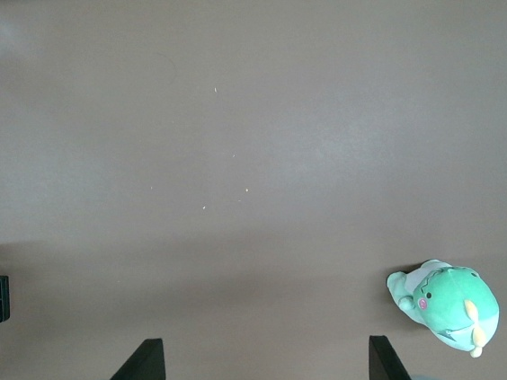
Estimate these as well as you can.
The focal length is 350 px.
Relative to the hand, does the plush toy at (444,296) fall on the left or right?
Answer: right
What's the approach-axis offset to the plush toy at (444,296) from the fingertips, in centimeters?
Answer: Roughly 28.0 centimeters.
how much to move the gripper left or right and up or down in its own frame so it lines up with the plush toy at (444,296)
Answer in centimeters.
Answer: 21.6 centimeters to the right, 7.8 centimeters down.
